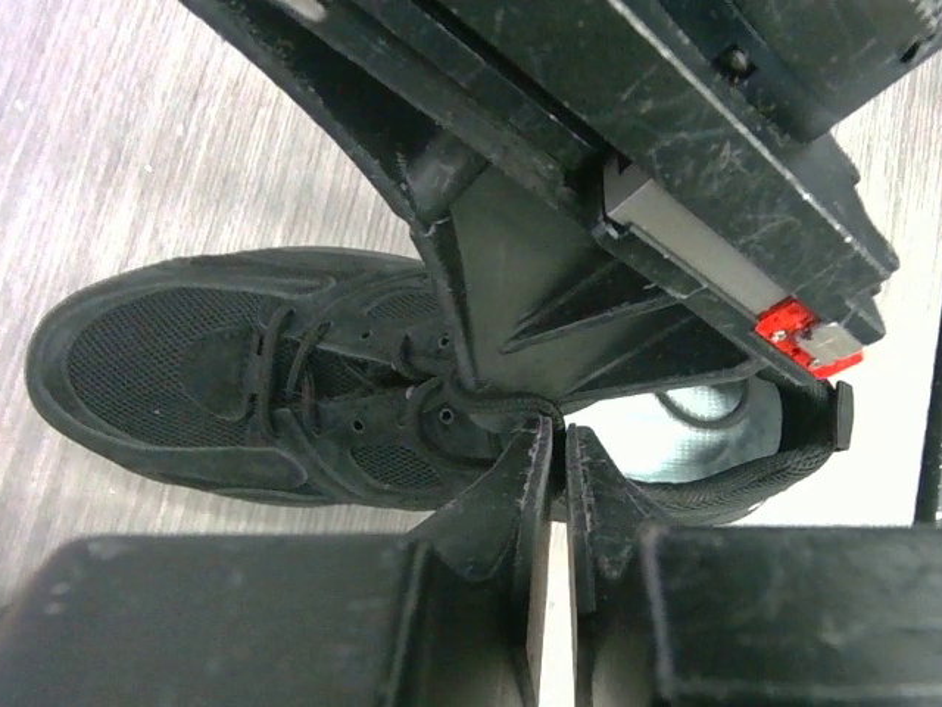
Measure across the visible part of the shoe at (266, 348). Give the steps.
True span ≈ 9.0 cm
Opposite edges: (260, 501), (270, 250)
Apparent span = √((270 − 260)² + (501 − 250)²) = 251 px
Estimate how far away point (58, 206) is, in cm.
26.5
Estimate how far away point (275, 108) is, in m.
0.283
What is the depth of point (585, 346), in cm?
13.3
